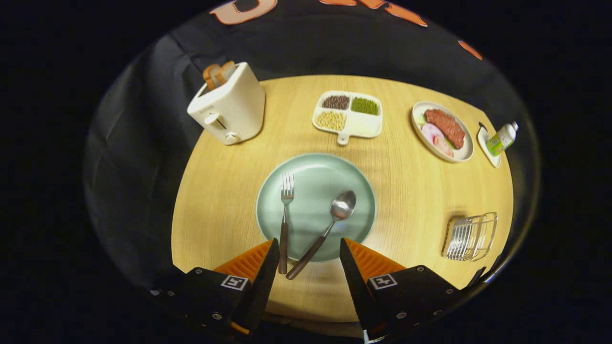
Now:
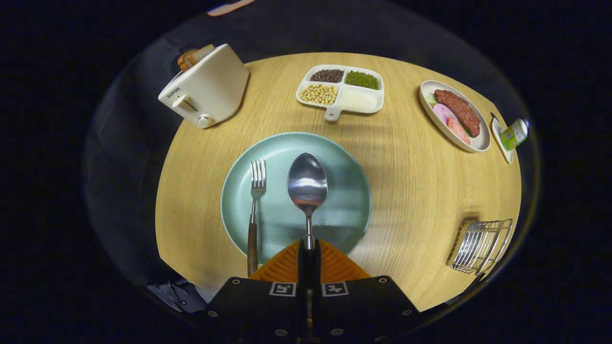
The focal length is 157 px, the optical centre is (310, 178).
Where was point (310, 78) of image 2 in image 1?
[322, 104]
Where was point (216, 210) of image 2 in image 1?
[245, 216]
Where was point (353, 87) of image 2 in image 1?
[358, 114]
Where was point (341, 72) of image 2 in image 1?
[347, 99]
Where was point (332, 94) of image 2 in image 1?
[341, 120]
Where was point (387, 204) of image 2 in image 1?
[386, 208]
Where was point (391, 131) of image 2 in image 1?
[388, 150]
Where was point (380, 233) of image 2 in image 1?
[382, 231]
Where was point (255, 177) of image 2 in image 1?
[284, 187]
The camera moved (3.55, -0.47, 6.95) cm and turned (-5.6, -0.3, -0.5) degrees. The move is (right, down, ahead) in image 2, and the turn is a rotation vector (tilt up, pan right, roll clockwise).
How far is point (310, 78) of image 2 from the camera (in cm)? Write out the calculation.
Match in image 1: (322, 104)
Lens distortion: too large to triangulate
Depth by eye ~ 28.5 cm
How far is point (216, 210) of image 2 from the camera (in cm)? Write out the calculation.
Match in image 1: (245, 216)
Lens distortion: too large to triangulate
Depth by eye ~ 25.1 cm
